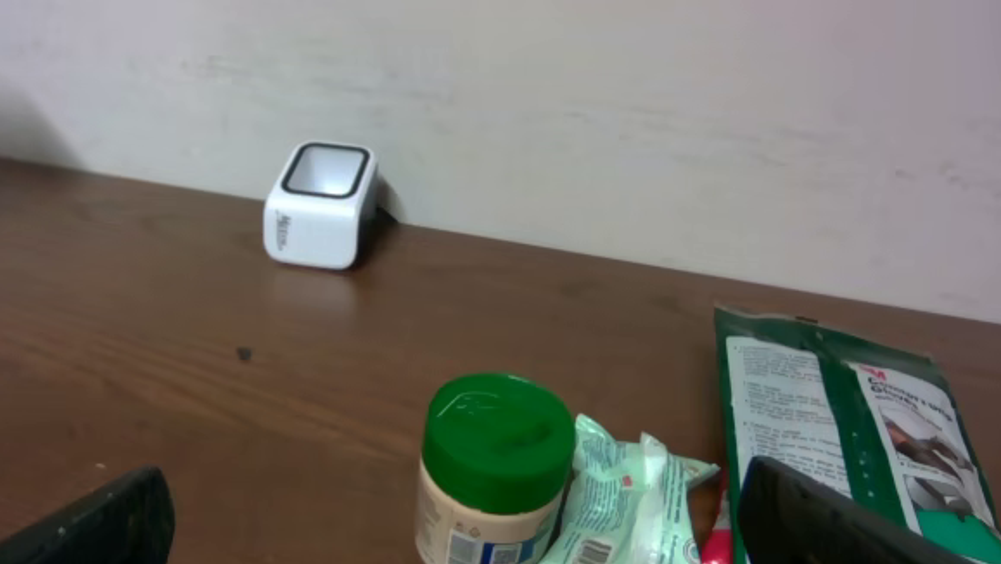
The green lid has a width of 6.0 cm.
Looking through the camera, the small white cube scanner is about 50.3 cm away.
The green lid appears at a camera distance of 23.5 cm.
